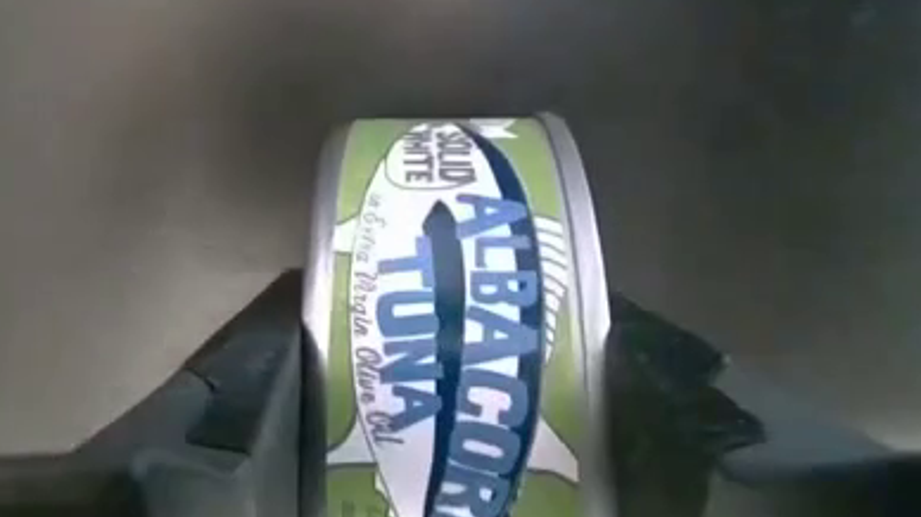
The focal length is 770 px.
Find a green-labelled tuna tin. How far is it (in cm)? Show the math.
Location: (454, 290)
Edges: (314, 355), (601, 355)
Size in pixels = 601 - 314 = 287 px
True size ≈ 3.1 cm
Distance = focal length × true size / size in pixels = 770 × 3.1 / 287 = 8.3 cm
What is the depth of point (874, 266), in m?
0.171
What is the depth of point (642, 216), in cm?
16.6
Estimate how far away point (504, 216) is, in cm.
9.0
